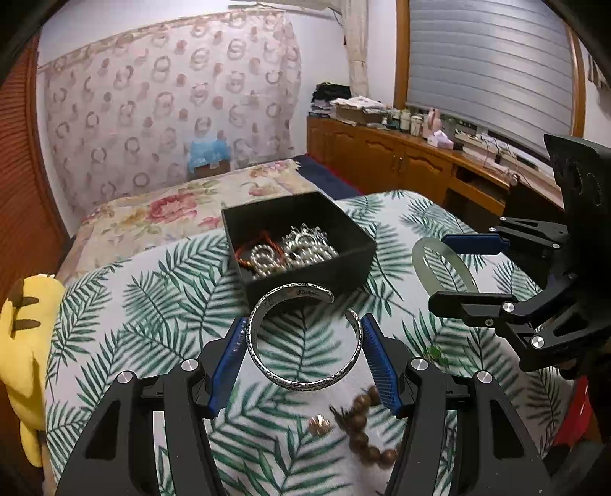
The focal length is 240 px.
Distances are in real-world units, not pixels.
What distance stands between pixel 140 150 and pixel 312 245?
1.940 meters

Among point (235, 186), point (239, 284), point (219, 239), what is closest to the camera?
point (239, 284)

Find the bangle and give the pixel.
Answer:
(424, 248)

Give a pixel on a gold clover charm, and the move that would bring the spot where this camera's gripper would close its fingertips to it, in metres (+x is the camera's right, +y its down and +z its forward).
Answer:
[320,425], offset (0.011, 0.084, 0.007)

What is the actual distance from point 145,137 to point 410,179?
1986 millimetres

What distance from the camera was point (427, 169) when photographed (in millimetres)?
1173

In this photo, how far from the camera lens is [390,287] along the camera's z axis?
0.814ft

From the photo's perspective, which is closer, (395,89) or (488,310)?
(488,310)

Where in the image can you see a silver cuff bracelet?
(302, 382)

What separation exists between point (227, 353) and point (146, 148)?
2049 millimetres

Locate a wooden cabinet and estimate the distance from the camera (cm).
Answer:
(406,157), 127.6 cm

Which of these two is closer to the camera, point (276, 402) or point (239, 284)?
point (276, 402)

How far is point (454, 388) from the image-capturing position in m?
0.063

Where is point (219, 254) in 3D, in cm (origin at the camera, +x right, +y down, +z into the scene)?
(-10.8, -0.7, 28.3)

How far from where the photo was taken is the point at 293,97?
5.819 feet

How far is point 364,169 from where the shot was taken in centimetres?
162.1

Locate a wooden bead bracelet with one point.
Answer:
[361,420]

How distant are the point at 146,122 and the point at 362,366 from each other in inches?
81.60

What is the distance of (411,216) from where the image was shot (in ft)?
1.206

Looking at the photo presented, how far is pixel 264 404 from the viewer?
0.152 metres

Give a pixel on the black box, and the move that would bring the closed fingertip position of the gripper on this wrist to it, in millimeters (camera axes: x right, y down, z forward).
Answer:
[308,271], offset (3, -26, 61)

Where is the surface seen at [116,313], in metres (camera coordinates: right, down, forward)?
(-0.218, 0.062, 0.201)

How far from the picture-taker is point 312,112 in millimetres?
1952
